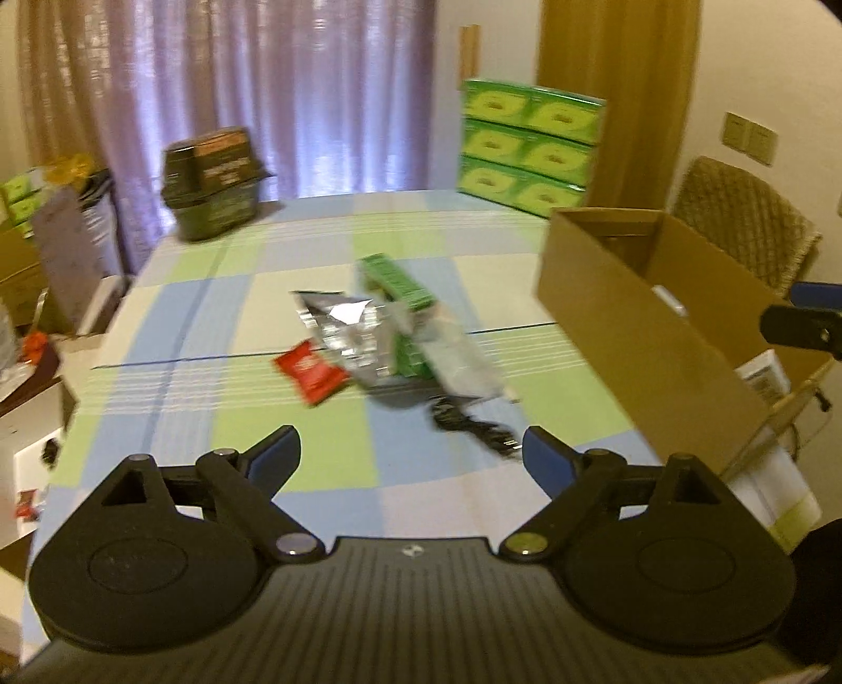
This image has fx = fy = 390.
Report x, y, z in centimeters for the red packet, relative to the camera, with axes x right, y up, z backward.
(-9.8, -3.3, -36.6)
